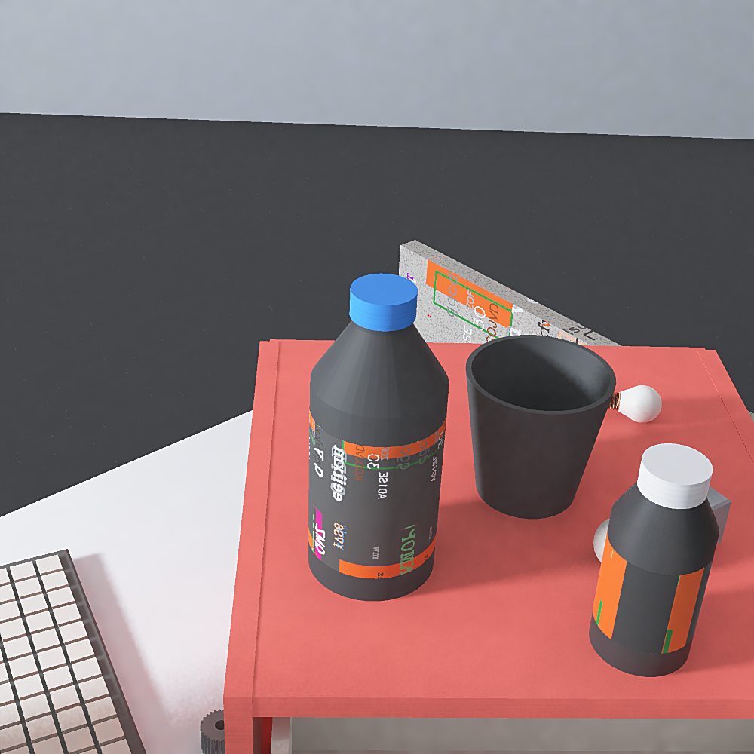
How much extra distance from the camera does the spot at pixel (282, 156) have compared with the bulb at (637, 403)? 110.1 inches
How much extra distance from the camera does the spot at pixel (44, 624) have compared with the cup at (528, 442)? 8.7 inches
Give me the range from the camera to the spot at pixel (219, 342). 101.7 inches
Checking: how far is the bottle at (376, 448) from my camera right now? 20.9 inches
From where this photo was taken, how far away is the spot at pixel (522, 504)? 24.9 inches
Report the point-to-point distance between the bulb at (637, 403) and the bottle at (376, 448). 9.4 inches
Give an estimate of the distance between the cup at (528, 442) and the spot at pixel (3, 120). 134.1 inches
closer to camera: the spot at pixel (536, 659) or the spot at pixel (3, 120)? The spot at pixel (536, 659)
